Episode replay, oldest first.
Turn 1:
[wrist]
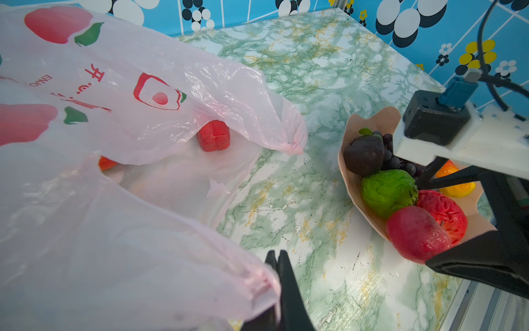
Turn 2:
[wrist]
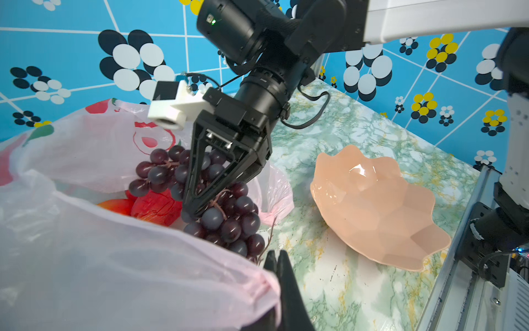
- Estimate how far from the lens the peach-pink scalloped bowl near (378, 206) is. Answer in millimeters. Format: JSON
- {"value_mm": 402}
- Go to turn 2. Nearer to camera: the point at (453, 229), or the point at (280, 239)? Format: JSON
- {"value": "point at (280, 239)"}
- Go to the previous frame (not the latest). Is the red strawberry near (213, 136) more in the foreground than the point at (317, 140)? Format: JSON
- {"value": true}
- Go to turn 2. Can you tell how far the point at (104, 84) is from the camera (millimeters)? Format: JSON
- {"value_mm": 475}
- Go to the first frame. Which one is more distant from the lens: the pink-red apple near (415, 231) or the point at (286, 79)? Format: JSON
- {"value": "point at (286, 79)"}
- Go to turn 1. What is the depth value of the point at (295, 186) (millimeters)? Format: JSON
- {"value_mm": 314}
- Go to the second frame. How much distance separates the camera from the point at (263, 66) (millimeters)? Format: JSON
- {"value_mm": 197}
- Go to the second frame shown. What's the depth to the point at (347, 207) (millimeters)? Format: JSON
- {"value_mm": 394}
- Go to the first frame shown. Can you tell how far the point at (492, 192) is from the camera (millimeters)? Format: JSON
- {"value_mm": 140}
